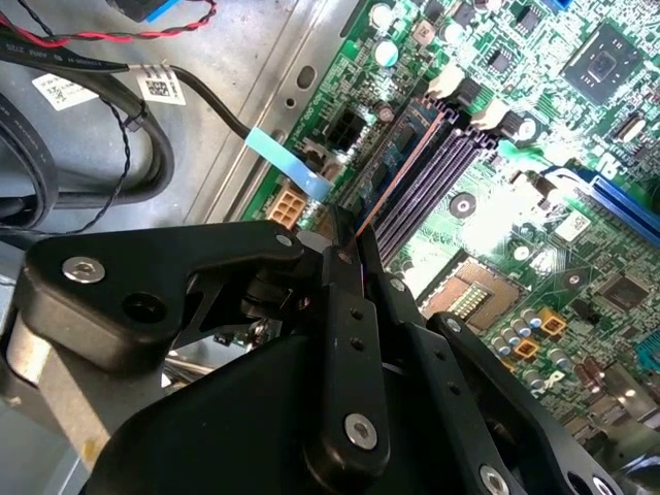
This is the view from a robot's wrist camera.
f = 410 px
greater camera distance (the spot at pixel 77,249, the spot at pixel 612,149) - the spot at pixel 612,149
farther of the ram located at 404,157 and the spot at pixel 599,303 - the spot at pixel 599,303
the spot at pixel 120,67 range from camera - 5.1 inches
camera depth of the spot at pixel 357,97 - 6.1 inches
the spot at pixel 627,81 vs the spot at pixel 520,349 nearer camera - the spot at pixel 627,81
real distance the ram located at 404,157 to the spot at pixel 357,97 - 1.2 inches
distance the spot at pixel 612,149 to the spot at pixel 599,303 - 3.3 inches
